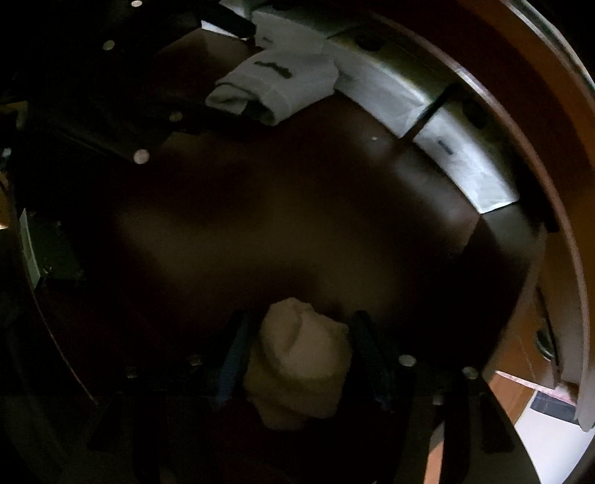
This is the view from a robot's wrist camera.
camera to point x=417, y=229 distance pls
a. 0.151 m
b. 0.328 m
a
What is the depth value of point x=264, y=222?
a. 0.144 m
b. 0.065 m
a
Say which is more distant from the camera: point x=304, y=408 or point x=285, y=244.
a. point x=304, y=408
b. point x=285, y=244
b
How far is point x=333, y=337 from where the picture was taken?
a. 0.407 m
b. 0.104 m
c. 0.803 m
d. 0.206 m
b
